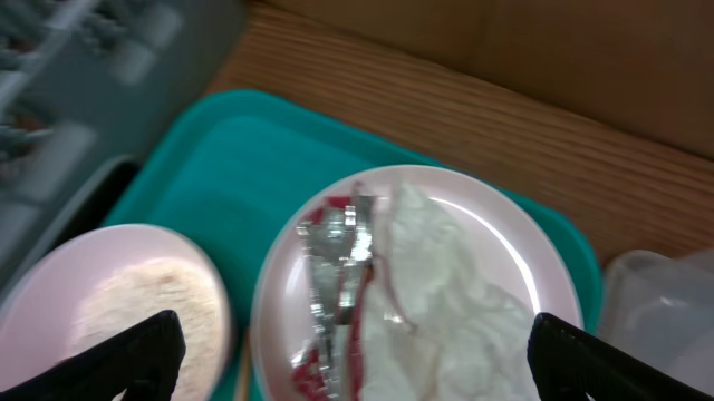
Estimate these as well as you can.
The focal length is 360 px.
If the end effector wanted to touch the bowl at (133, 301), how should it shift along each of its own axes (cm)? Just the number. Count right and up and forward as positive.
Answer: -13.0, -7.2, 9.5
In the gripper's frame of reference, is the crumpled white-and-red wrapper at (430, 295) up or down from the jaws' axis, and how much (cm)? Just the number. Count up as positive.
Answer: -8.0
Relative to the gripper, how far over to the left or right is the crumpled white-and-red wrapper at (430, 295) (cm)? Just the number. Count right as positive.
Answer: 4.7
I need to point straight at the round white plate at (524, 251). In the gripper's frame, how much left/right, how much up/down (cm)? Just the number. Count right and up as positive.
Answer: 10.5, -5.1
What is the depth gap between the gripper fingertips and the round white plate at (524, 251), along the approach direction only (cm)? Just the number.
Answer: 11.9
